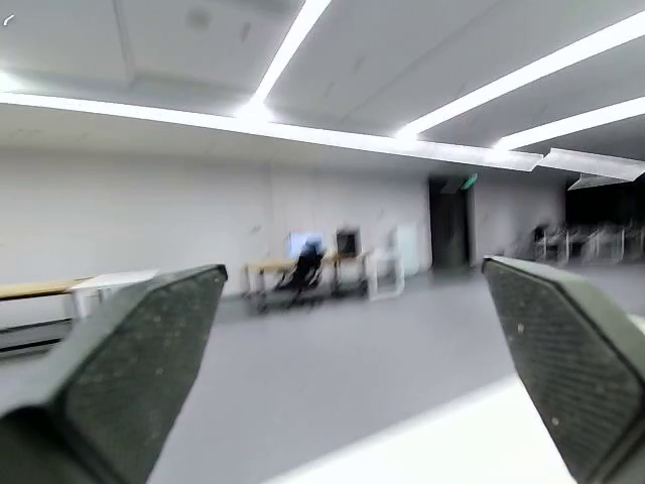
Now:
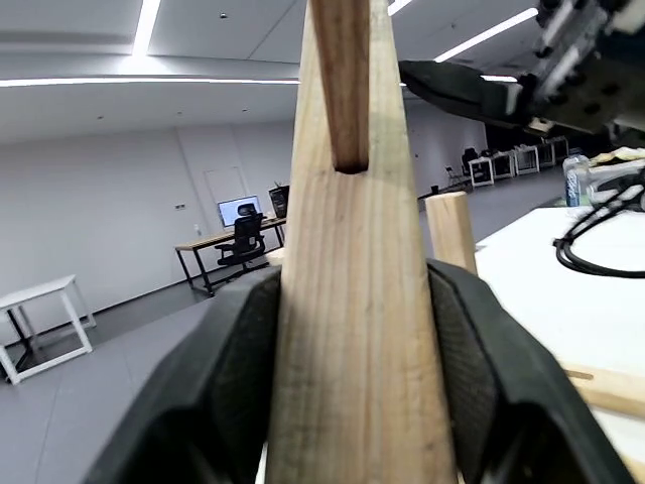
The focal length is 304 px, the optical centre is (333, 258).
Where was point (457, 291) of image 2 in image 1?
on the gripper
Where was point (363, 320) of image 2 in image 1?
out of view
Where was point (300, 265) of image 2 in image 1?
moved
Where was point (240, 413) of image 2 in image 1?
on the gripper
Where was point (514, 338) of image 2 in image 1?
on the gripper
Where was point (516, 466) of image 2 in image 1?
on the gripper
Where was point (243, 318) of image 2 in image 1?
on the gripper
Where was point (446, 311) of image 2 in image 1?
on the gripper
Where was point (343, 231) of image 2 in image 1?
out of view
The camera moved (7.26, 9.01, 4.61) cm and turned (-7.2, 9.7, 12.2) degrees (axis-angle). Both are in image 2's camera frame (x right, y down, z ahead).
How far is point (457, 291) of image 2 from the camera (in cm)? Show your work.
Match in image 1: it moves with the camera, so can't triangulate
Depth by eye ≈ 6.9 cm
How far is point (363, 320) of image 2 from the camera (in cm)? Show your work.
Match in image 1: out of view, so can't triangulate
Depth by eye ≈ 7.6 cm
